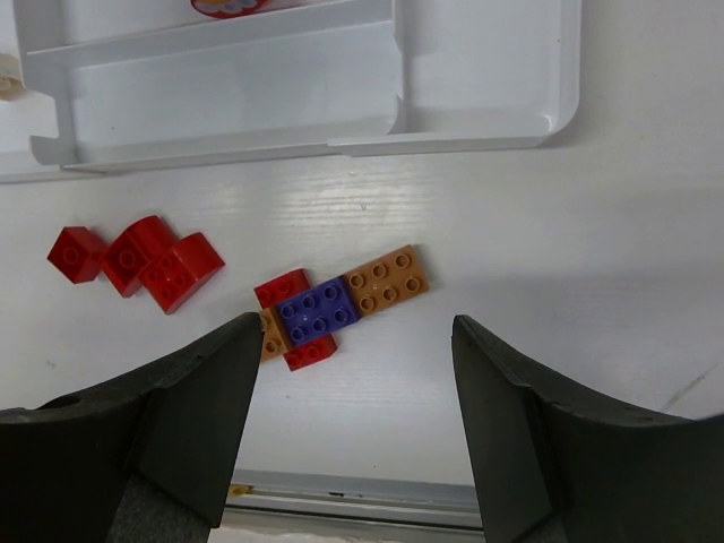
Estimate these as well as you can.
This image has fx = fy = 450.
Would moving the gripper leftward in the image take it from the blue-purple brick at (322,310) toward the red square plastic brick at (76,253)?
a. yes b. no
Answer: a. yes
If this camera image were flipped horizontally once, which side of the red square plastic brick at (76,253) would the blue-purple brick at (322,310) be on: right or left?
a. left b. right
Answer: a. left
